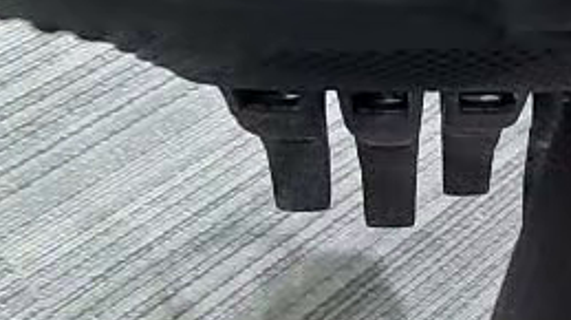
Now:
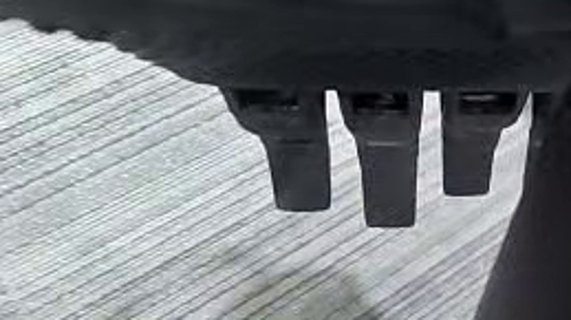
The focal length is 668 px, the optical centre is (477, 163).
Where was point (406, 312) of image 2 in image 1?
[410, 264]
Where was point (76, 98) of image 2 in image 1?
[60, 75]
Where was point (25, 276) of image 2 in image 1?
[30, 254]
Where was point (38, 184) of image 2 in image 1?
[33, 163]
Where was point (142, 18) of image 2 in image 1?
on the gripper
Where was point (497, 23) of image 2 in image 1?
on the gripper
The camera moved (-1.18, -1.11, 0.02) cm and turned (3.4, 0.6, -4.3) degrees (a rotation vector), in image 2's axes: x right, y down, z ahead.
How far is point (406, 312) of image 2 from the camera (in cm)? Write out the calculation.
In image 1: (410, 264)
Lens distortion: small
Corrected for the turn = (410, 264) rotated by (-3.4, -0.6, 4.3) degrees = (393, 299)
Shift in x = 393 − 406 = -13 px
Pixels from centre = 393 − 477 = -84 px
Depth = (focal length × move right − pixels from centre × move ahead) / shift = (668 × (-1.18) − (-84) × 0.02) / (-13) = (-788.24 − (-1.68)) / (-13) = -786.56 / (-13) = 60.5 cm
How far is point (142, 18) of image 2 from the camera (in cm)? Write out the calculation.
In image 1: it moves with the camera, so can't triangulate
Depth by eye ≈ 7.0 cm
